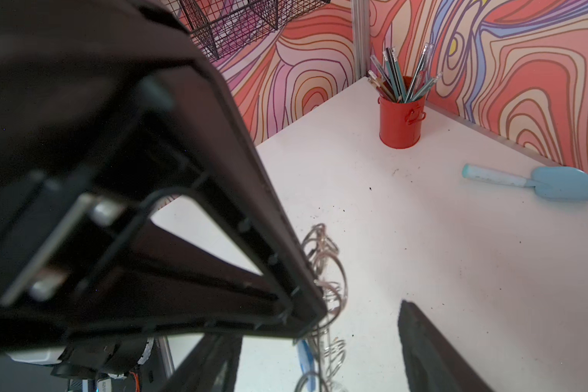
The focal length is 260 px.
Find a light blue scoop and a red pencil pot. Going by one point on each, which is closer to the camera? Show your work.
Light blue scoop: at (558, 183), depth ≈ 44.9 cm
Red pencil pot: at (402, 117), depth ≈ 52.3 cm
Comparison: 44.9 < 52.3
Closer: light blue scoop
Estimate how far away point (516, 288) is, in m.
0.374
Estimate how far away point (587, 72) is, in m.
0.414
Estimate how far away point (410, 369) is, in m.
0.084
